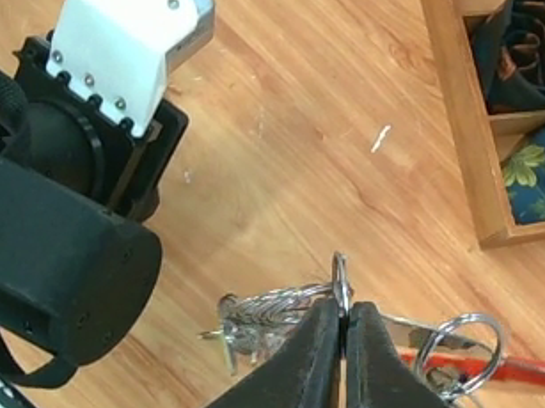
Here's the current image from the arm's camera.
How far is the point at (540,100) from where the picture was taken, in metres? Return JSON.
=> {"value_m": 0.473}
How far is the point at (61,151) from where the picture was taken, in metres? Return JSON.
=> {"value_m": 0.327}
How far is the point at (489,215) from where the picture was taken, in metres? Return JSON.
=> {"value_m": 0.485}
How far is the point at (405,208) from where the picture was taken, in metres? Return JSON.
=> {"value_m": 0.507}
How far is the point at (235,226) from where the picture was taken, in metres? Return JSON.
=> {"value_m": 0.486}
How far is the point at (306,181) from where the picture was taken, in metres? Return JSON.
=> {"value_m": 0.502}
